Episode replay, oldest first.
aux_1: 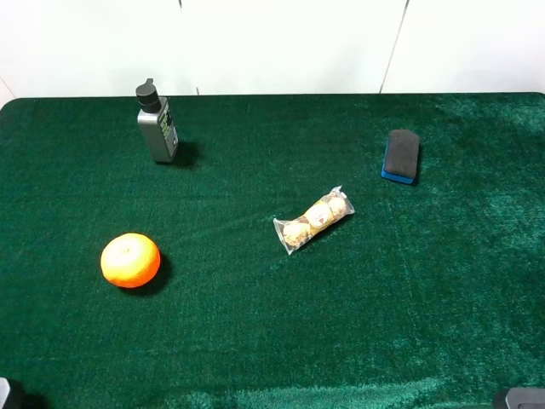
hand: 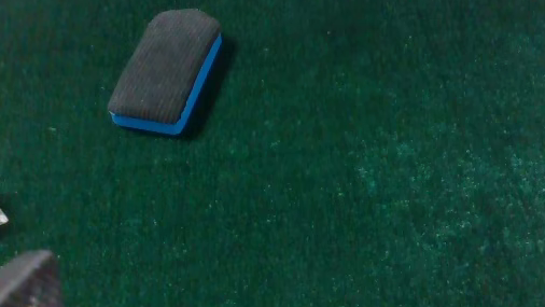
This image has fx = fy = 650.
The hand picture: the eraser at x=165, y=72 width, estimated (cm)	5.8
